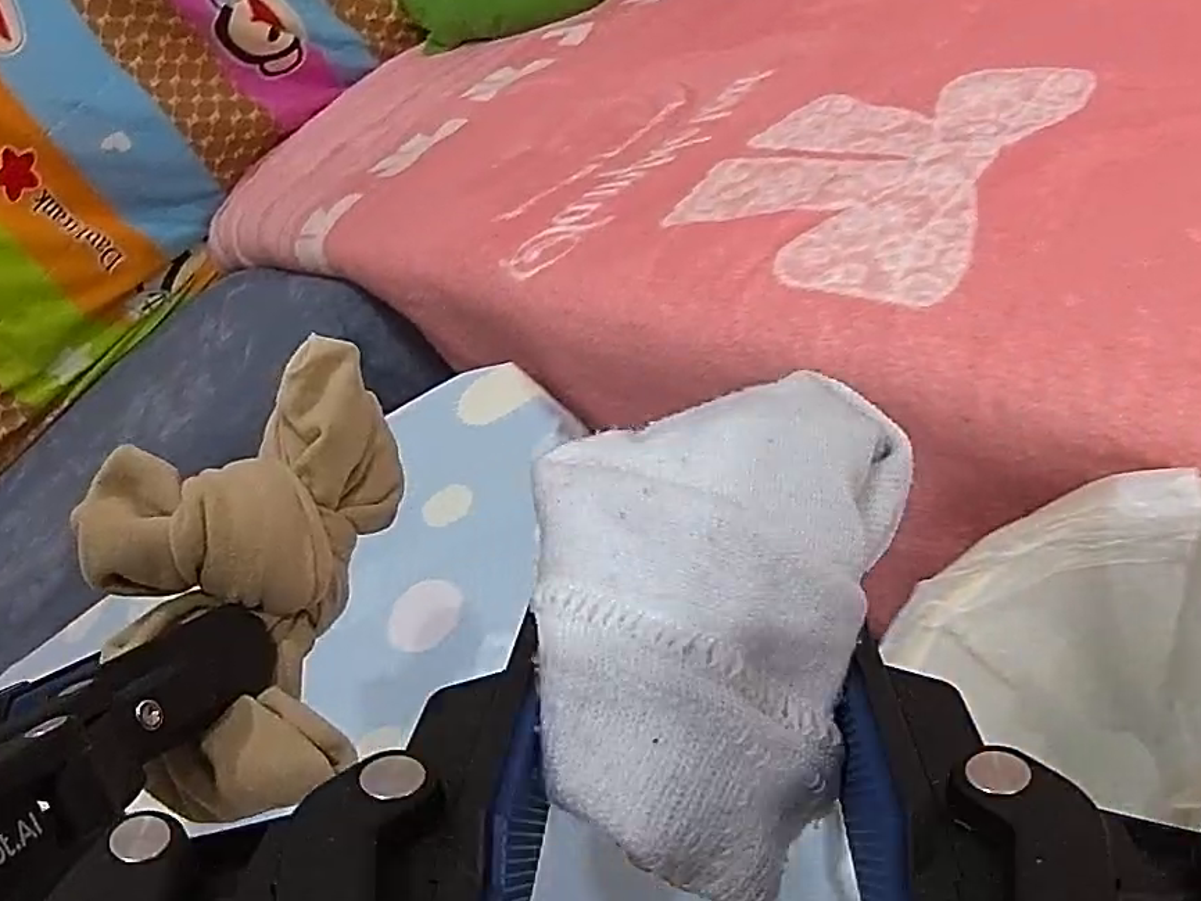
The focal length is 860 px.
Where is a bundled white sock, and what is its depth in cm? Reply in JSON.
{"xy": [705, 609], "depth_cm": 9.4}
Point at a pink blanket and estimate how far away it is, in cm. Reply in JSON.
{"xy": [1176, 331], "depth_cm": 33.0}
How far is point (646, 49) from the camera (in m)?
0.861
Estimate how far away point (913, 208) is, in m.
0.461
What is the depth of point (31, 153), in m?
0.771
